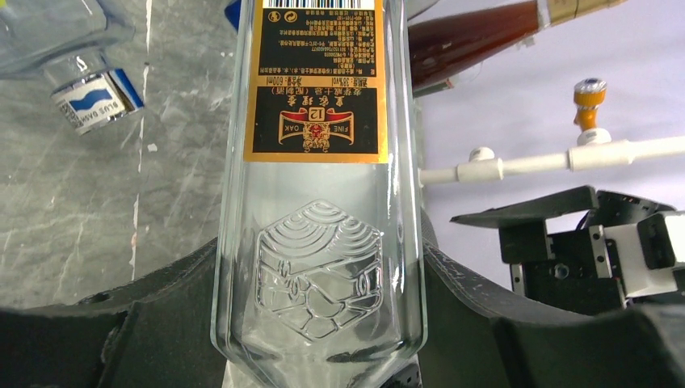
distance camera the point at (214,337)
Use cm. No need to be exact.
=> I'd estimate 10 cm.
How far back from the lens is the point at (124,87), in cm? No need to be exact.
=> About 17 cm from the camera.
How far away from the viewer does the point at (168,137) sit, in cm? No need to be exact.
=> Estimated at 27 cm.
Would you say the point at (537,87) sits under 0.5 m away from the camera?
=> Nope.
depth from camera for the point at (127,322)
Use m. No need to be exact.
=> Its depth is about 0.06 m.
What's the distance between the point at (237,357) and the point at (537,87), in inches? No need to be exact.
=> Around 31 in.
